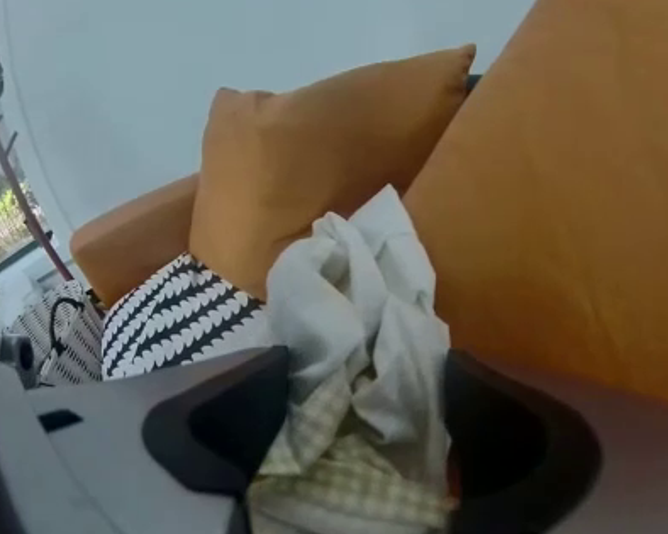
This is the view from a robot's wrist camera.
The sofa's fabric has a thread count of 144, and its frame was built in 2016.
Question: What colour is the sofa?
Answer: The sofa is orange-brown.

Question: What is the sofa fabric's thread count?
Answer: A thread count of 144

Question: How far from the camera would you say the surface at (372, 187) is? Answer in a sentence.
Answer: It's 25.5 centimetres away.

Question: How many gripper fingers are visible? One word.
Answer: Two

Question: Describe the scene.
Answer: A gripper holds a crumpled piece of white and checked fabric in front of a sofa with cushions. A black and white patterned item and a woven basket-like object are to the left, with a pale wall behind.

